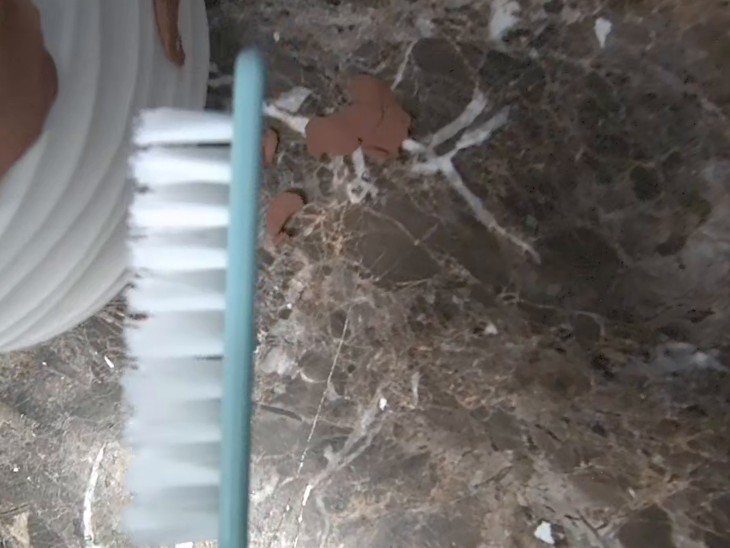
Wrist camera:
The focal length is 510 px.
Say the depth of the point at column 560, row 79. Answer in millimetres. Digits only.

207

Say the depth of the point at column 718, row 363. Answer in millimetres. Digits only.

198

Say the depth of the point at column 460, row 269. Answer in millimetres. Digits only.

204

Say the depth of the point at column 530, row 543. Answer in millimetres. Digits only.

196

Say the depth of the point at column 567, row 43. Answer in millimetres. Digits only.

207

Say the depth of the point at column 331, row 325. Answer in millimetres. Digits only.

205

